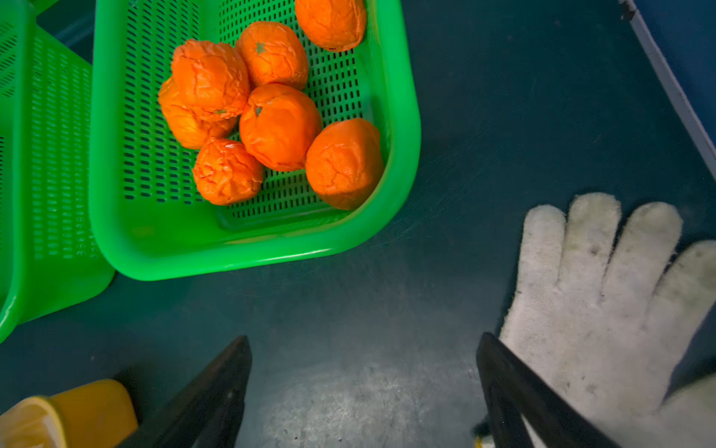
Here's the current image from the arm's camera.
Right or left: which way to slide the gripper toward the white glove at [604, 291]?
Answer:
right
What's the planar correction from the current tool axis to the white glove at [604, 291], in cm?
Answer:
right by 17.8 centimeters; down by 4.4 centimeters
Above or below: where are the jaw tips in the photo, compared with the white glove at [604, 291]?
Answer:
below
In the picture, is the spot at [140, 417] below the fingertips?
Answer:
yes
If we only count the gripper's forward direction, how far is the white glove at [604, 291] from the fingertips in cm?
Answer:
7.8 centimeters
